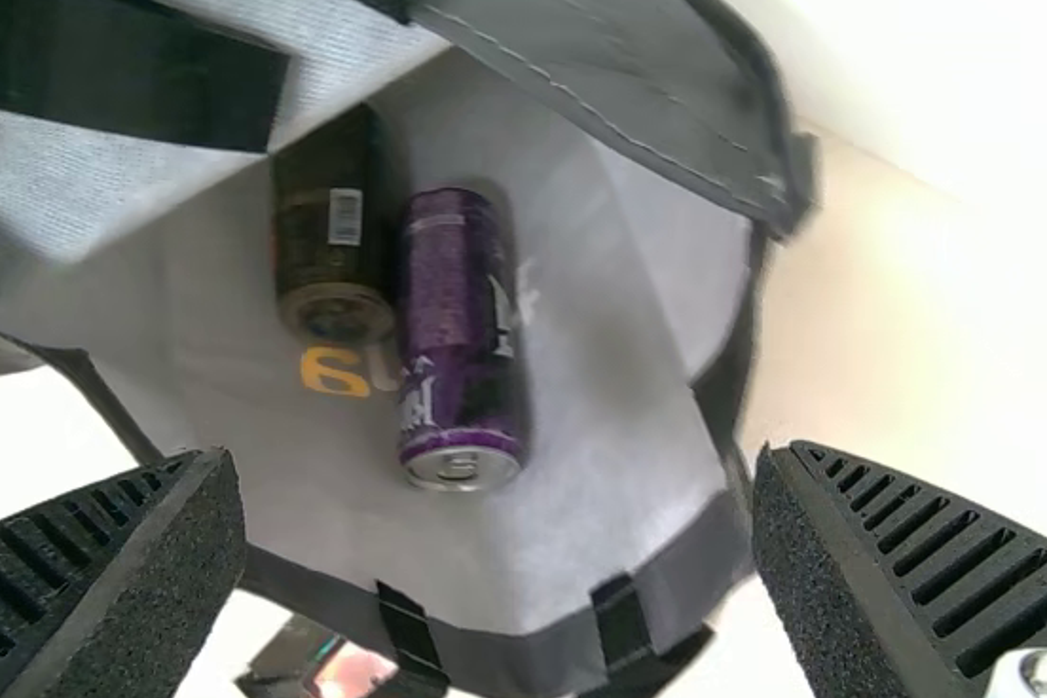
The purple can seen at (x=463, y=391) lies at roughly 33.9 cm from the camera.
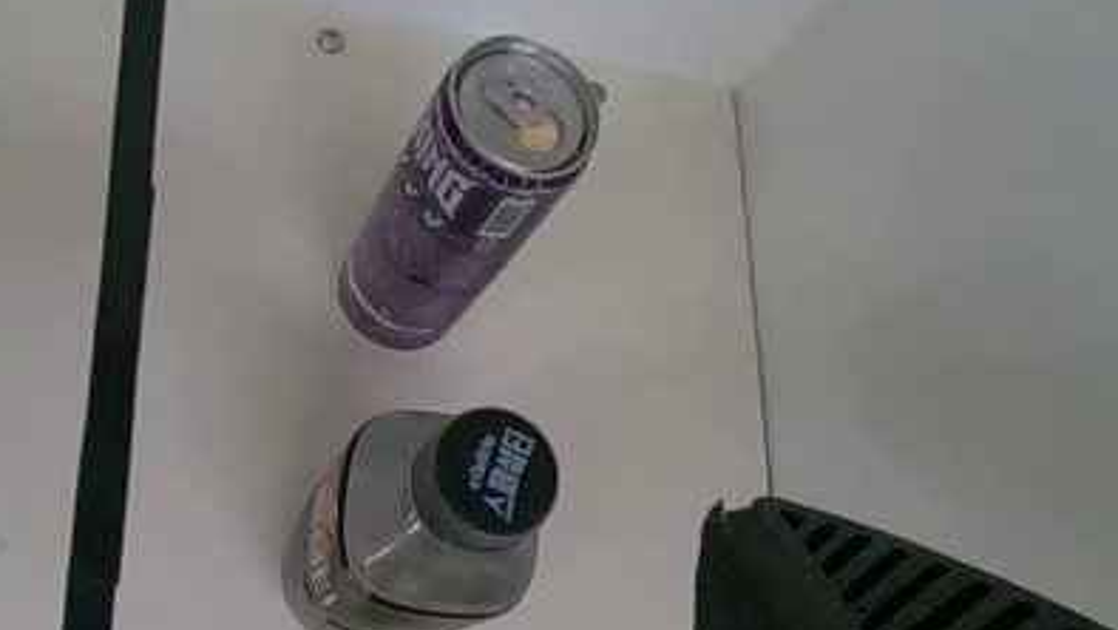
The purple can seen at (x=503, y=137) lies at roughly 36.9 cm from the camera.
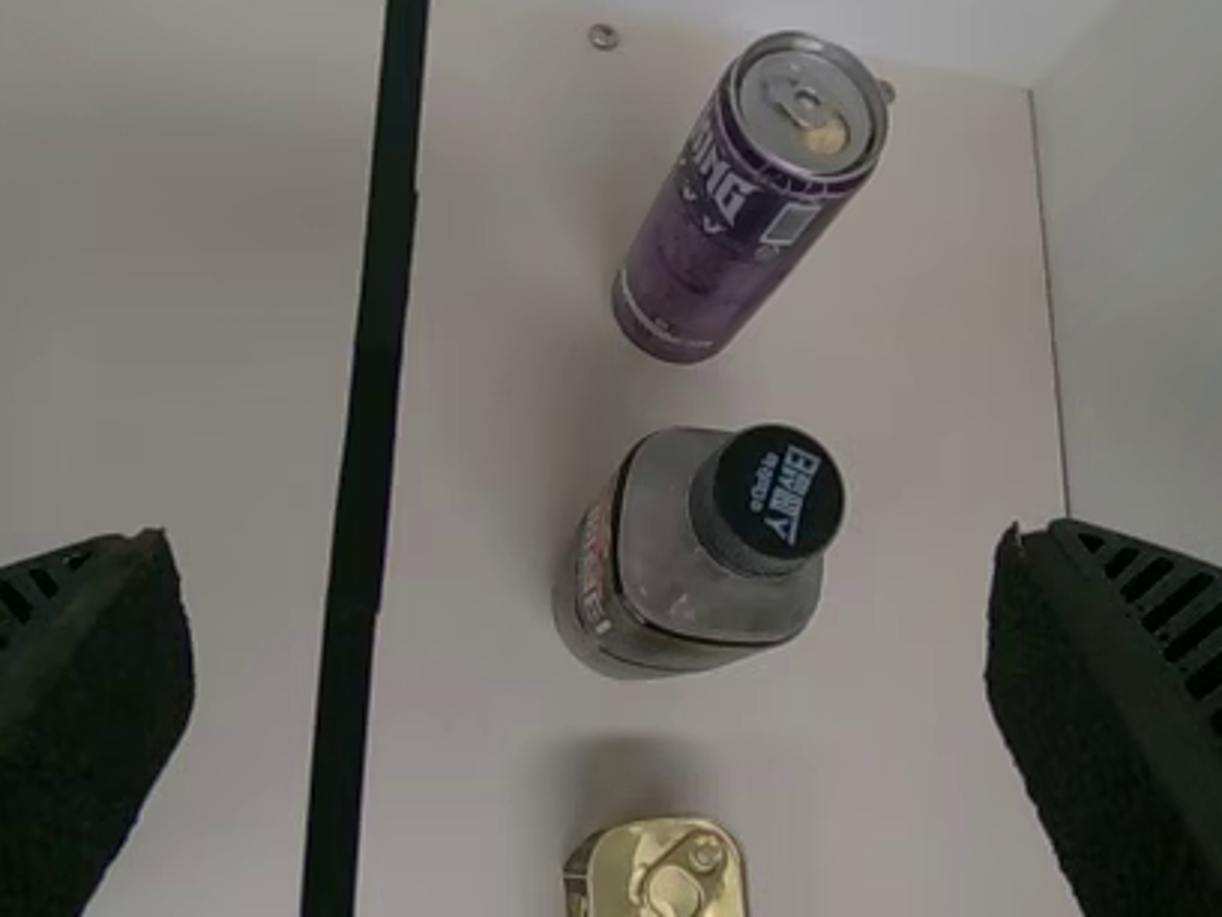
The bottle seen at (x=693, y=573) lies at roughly 33.7 cm from the camera.
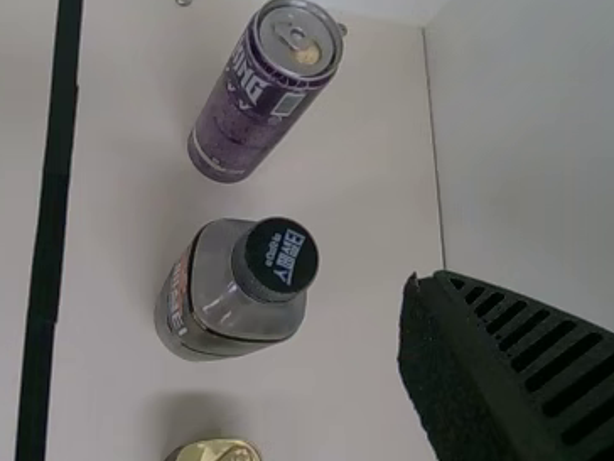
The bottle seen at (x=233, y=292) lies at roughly 33.6 cm from the camera.
